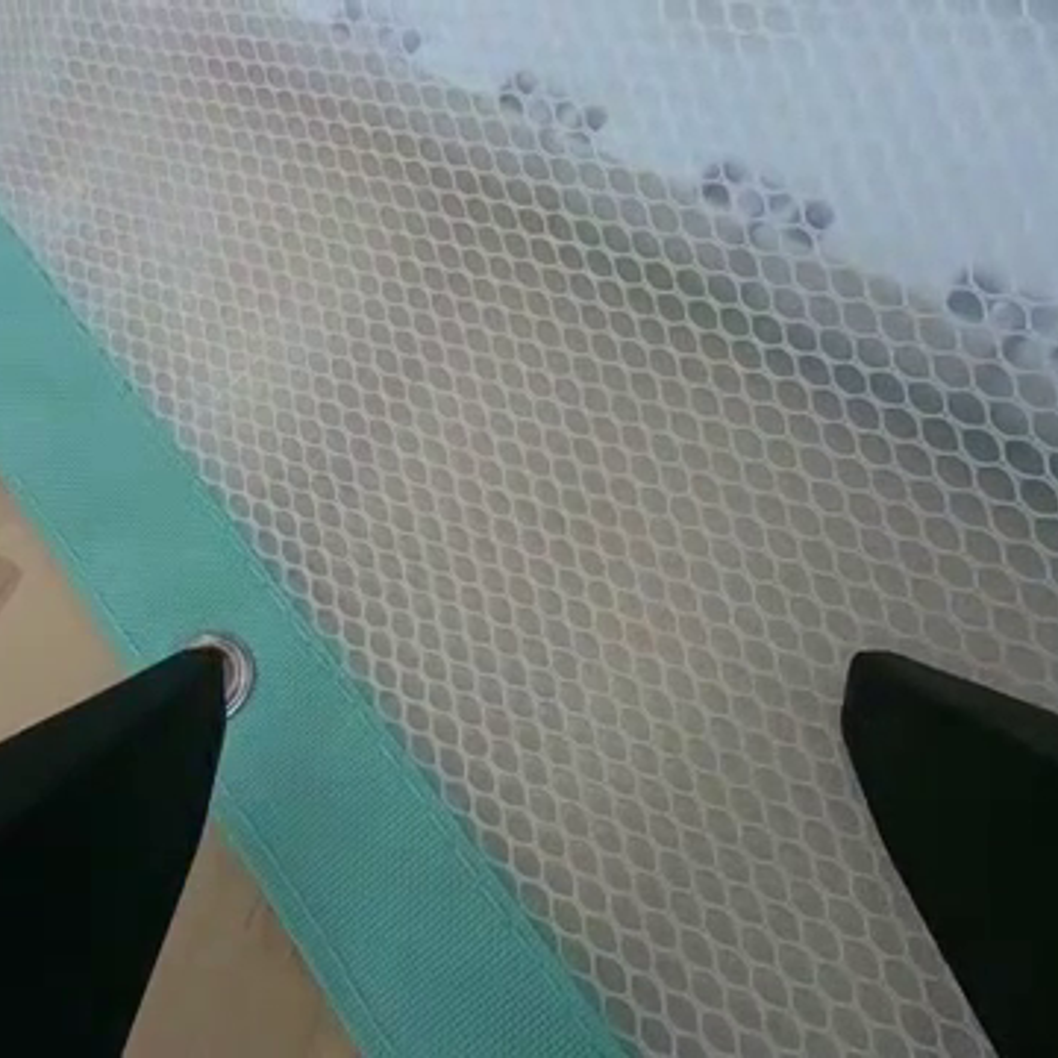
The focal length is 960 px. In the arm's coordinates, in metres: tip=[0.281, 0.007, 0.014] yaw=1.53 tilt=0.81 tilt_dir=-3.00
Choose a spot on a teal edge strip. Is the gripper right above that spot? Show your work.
Teal edge strip: at (442, 974)
Spot straight below the gripper: (539, 758)
Offset right in the picture ≈ -0.015 m
Offset up in the picture ≈ -0.028 m
Picture right, in the arm's axes = (cos(yaw), sin(yaw)) = (cos(1.53), sin(1.53)) = (0.041, 0.999)
Picture up, in the arm's axes = (-sin(yaw), cos(yaw)) = (-0.999, 0.041)
Move = offset right · picture right + offset up · picture up = -0.015 · (0.041, 0.999) + (-0.028) · (-0.999, 0.041) = (0.027, -0.016) m
Goal = tip + move = (0.281, 0.007) + (0.027, -0.016) = (0.308, -0.009) m
Length of the move = √(0.027² + (-0.016)²) = 0.031 m
Lined up (within 0.02 m)? 0.031 ≥ 0.02, so no
